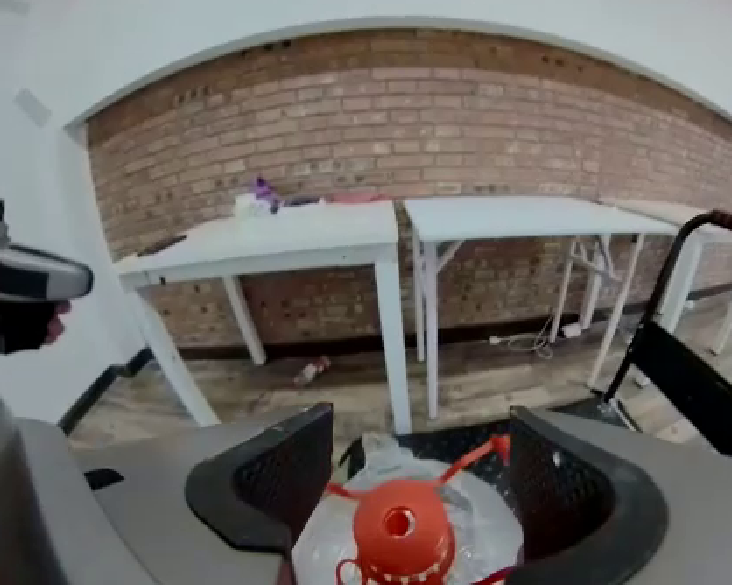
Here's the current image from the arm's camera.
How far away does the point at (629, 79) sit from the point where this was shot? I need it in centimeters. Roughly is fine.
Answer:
About 65 centimeters
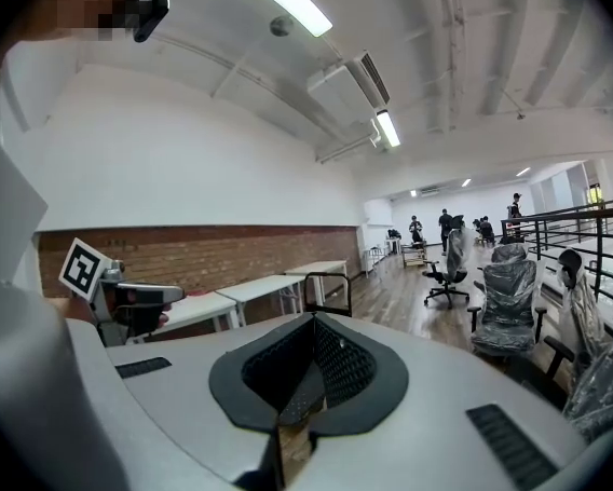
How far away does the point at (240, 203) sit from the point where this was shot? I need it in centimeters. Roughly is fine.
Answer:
About 174 centimeters
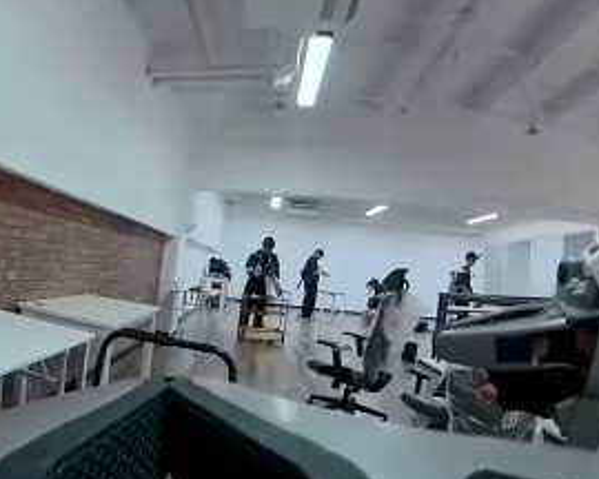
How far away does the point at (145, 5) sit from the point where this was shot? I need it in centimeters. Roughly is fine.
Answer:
About 210 centimeters
